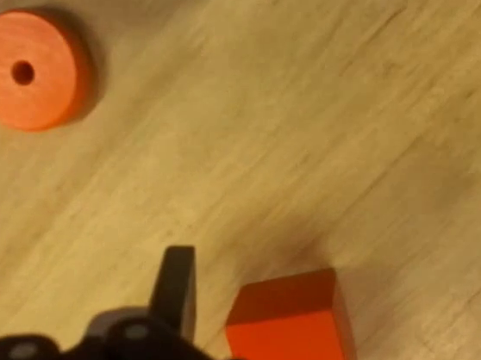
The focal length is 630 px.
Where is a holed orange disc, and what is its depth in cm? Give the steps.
Position in the image: (40, 77)
Opposite edges: (15, 11), (48, 128)
Size in the image = √((48 − 15)² + (128 − 11)²) = 122 px
Actual size ≈ 3.5 cm
Distance = focal length × actual size / size in the image = 630 × 3.5 / 122 = 18.1 cm
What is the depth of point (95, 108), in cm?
20.1
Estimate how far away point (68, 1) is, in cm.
19.2
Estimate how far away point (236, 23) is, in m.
0.186
